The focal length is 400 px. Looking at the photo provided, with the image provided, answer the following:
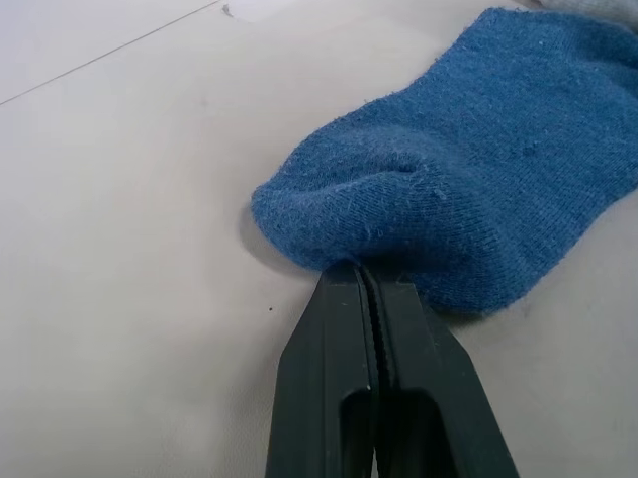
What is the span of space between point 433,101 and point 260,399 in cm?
10.8

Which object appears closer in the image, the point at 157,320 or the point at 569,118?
the point at 157,320

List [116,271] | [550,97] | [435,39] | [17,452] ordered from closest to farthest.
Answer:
[17,452] → [116,271] → [550,97] → [435,39]

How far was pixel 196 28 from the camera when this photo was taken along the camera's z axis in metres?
0.187

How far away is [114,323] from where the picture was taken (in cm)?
9.8

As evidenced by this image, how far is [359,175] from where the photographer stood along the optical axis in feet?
0.340

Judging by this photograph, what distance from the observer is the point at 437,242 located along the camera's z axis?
0.085 meters

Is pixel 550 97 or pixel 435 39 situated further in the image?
pixel 435 39

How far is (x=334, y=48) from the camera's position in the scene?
0.169 meters

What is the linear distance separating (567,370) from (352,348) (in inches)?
2.20

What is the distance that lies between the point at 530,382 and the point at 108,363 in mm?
96

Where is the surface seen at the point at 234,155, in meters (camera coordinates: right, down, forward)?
(-0.028, -0.028, 0.131)

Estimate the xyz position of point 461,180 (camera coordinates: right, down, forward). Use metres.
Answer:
(0.033, -0.013, 0.089)

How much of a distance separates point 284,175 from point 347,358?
65 mm

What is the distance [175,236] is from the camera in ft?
0.369

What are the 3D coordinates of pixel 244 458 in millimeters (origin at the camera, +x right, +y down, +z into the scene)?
(-15, 44, 79)

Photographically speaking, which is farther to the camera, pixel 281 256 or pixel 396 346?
pixel 281 256

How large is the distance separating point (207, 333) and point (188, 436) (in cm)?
2.3

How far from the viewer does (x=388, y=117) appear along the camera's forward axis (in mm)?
128

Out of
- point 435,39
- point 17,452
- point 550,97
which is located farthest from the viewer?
point 435,39

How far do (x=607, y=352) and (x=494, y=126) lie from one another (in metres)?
0.073

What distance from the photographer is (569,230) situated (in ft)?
0.334

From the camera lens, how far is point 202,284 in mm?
103
